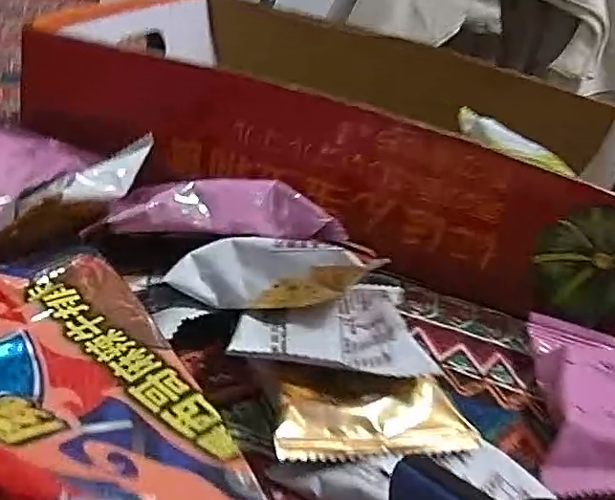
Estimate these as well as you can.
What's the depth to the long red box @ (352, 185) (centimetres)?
Close to 30.5 cm.
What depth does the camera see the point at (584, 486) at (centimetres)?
About 20.7 cm from the camera.
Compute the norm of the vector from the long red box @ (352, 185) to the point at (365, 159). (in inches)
Straight line: 0.5 in.
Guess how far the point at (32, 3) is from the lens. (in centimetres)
Roughly 70.0 cm.
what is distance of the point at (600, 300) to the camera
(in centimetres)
The depth is 29.3 cm.
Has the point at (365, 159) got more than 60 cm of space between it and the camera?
no
